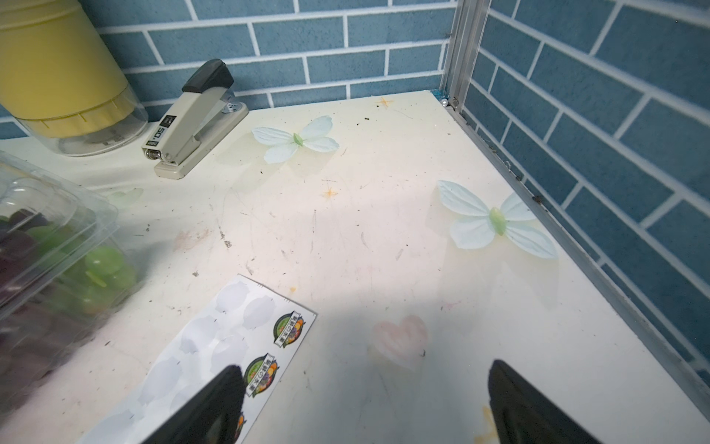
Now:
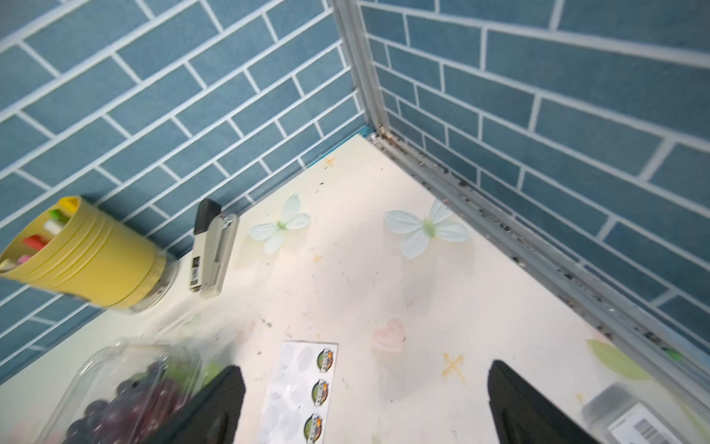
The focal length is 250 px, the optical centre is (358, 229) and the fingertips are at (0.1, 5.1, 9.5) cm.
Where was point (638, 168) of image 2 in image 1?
out of view
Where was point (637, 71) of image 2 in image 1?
out of view
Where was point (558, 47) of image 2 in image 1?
out of view
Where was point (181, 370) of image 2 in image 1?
[55, 235]
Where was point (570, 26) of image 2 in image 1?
out of view
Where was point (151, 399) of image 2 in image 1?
out of view
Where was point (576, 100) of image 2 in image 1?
out of view
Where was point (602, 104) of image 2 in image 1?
out of view
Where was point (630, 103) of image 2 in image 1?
out of view
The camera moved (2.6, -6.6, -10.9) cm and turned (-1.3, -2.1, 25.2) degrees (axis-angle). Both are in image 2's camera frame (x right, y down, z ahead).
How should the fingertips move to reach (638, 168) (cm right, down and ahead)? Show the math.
Match in image 1: out of view, so can't triangulate
Depth ~ 18.8 cm
Right of the camera ~ 21.1 cm
Down from the camera ~ -4.4 cm
Offset = (right, down, depth) - fingertips = (21.1, -4.4, 18.8) - (0.1, 5.1, 9.5) = (21.0, -9.5, 9.3) cm
Would the fingertips close on that exact spot? no
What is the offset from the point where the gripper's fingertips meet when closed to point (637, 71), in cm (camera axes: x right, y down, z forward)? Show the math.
Match in image 1: out of view, so can't triangulate
Depth ~ 16.1 cm
Right of the camera ~ 18.0 cm
Down from the camera ~ -9.6 cm
Offset = (right, down, depth) - fingertips = (18.0, -9.6, 16.1) - (0.1, 5.1, 9.5) = (17.9, -14.7, 6.6) cm
Would the fingertips close on that exact spot? no
